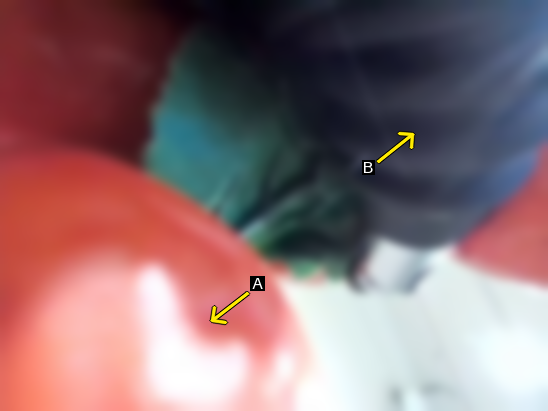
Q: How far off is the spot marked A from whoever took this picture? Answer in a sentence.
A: The depth of the spot marked A is 0.109 m.
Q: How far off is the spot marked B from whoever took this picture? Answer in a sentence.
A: The estimated depth of the spot marked B from the camera is 0.087 m.
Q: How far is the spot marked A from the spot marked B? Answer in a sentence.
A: The spot marked B lies at a distance from the spot marked A of about 0.105 m.
